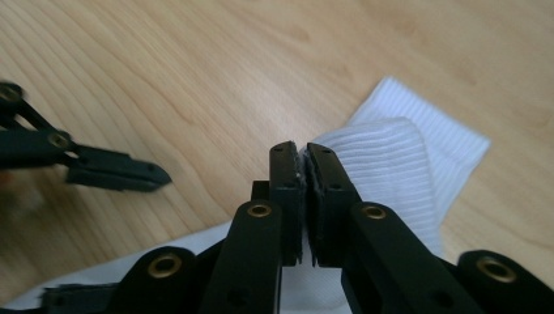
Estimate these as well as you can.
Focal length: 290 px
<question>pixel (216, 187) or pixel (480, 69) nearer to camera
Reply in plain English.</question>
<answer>Pixel (216, 187) sits closer.</answer>
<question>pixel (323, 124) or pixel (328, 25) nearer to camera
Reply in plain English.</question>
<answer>Pixel (323, 124) sits closer.</answer>
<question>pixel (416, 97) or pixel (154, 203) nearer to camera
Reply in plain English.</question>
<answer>Pixel (154, 203) sits closer.</answer>
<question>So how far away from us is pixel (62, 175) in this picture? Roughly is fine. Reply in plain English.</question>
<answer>0.15 m from the camera.</answer>
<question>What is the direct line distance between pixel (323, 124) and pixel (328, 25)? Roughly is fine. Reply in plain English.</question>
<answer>Looks like 0.08 m.</answer>
